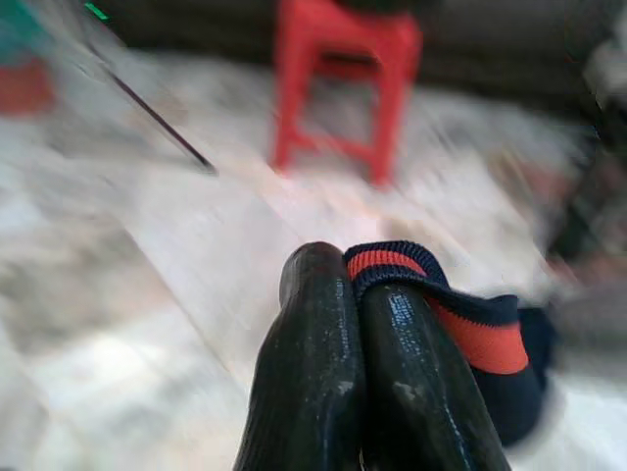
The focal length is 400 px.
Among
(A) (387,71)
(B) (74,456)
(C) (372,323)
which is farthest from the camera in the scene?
(A) (387,71)

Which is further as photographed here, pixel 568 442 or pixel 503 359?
pixel 568 442

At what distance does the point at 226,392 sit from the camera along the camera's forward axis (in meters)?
0.786

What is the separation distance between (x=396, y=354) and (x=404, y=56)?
90.8cm

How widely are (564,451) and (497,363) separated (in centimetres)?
93.2

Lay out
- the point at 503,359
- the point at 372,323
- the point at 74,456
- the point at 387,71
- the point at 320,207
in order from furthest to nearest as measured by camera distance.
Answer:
the point at 320,207 → the point at 387,71 → the point at 74,456 → the point at 503,359 → the point at 372,323

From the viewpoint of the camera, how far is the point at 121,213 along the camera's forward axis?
0.962m

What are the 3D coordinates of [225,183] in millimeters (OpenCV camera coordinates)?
(-243, -136, 1046)

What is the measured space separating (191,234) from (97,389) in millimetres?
378

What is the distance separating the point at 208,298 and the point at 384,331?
0.864m

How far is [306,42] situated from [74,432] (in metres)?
0.906

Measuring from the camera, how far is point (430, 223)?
3.421 ft

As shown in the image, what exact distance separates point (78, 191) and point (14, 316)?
32.1cm

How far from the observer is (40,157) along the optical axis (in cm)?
102.5

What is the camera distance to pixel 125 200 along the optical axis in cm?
98.1

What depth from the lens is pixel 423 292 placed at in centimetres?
7.4

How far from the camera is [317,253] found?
0.264ft

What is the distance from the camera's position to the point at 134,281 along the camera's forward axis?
88.1cm

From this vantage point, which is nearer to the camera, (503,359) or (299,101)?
(503,359)

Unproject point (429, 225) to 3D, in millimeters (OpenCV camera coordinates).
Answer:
(295, -24, 1040)

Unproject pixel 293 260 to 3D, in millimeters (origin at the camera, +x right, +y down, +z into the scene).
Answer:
(-5, 6, 86)

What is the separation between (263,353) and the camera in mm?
65

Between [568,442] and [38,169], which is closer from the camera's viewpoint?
[568,442]
